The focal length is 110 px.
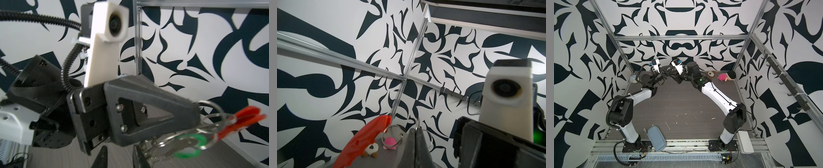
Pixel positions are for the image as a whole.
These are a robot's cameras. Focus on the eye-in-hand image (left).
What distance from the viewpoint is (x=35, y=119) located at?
14.9cm

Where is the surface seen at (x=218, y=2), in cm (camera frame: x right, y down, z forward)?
(21.8, -20.2, 32.9)

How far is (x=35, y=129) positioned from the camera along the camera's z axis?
0.493 ft

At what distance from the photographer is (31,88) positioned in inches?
4.61

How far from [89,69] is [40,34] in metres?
0.493

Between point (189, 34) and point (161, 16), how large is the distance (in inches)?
6.12

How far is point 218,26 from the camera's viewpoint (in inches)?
14.91

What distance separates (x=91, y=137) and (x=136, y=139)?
43 millimetres

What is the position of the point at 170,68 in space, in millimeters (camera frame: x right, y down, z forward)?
(180, -74, 595)

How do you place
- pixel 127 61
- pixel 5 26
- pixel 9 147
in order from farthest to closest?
pixel 127 61, pixel 9 147, pixel 5 26

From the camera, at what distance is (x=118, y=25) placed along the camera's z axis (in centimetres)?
11.3

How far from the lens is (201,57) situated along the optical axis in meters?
0.451

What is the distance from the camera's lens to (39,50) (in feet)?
1.425

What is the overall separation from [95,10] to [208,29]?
0.423m

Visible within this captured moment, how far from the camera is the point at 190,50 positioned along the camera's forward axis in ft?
1.563

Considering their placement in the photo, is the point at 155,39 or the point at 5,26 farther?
the point at 155,39

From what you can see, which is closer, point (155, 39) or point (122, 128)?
point (122, 128)
